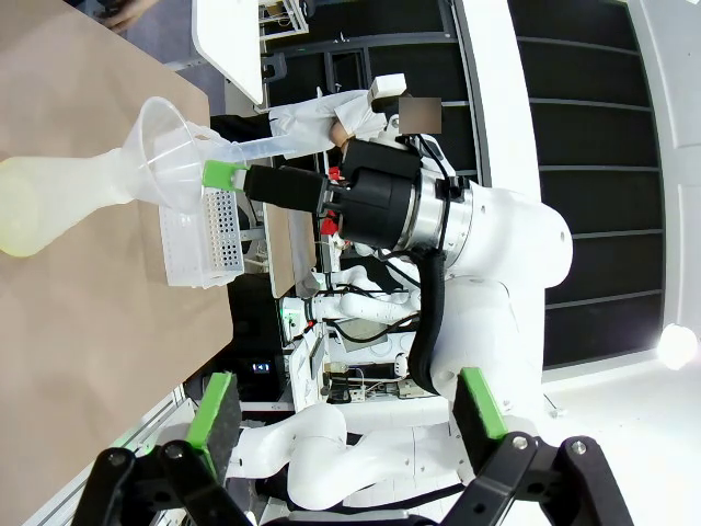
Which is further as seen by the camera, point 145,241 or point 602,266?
point 602,266

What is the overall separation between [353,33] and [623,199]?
424.4 centimetres

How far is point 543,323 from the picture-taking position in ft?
14.726

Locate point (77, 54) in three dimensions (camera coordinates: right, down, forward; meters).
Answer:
(-0.362, -0.287, 0.381)

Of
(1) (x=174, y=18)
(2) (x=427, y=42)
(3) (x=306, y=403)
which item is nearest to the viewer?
(3) (x=306, y=403)

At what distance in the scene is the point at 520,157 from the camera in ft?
13.286

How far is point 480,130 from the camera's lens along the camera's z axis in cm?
414.0

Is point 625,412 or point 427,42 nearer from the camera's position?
point 625,412

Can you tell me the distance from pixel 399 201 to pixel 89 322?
0.401 m

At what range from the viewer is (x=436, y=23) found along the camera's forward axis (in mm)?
4701

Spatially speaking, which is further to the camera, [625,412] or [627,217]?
[627,217]

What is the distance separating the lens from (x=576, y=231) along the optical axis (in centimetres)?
431.4

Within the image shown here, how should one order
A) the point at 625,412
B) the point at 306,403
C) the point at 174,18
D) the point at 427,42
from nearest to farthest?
the point at 306,403
the point at 174,18
the point at 625,412
the point at 427,42

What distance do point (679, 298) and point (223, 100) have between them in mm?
5813

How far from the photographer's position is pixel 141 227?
56.4cm

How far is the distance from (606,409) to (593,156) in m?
3.012

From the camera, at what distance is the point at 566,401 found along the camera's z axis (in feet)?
12.511

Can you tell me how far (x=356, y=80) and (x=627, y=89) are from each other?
12.162 feet

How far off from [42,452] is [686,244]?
560.6 centimetres

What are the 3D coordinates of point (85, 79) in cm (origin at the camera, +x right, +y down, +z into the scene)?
(-35.8, -25.8, 40.9)

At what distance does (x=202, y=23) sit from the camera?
807mm

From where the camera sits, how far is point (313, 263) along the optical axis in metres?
2.648

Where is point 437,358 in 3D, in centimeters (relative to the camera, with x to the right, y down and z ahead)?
(7.8, 7.8, 33.8)
